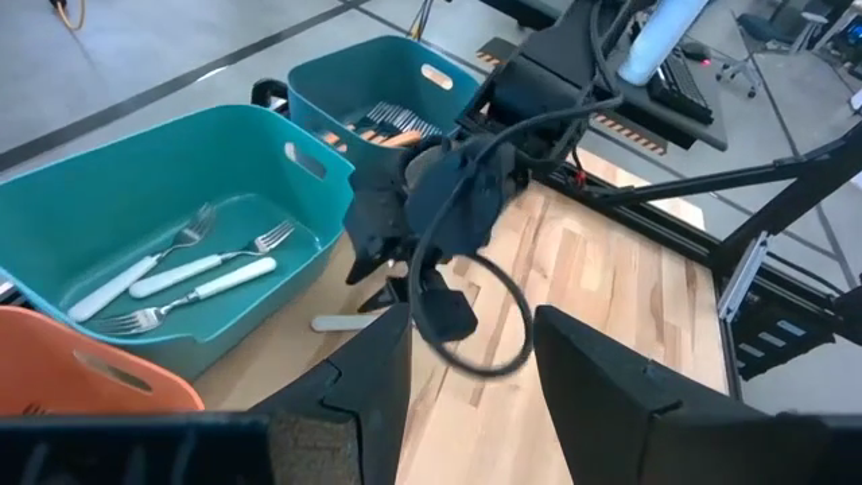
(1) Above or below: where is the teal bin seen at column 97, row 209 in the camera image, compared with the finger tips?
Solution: above
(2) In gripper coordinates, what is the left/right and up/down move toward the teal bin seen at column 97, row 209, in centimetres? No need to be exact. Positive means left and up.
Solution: [32, -5]
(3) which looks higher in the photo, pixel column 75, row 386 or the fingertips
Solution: the fingertips
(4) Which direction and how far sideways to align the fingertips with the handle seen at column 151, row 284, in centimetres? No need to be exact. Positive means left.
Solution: 29
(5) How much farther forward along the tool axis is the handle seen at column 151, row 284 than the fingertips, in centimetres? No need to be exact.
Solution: 29
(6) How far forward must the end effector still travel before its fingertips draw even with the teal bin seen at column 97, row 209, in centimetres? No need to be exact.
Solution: 28
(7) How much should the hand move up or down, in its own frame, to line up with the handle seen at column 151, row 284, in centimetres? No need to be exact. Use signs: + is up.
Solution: -12
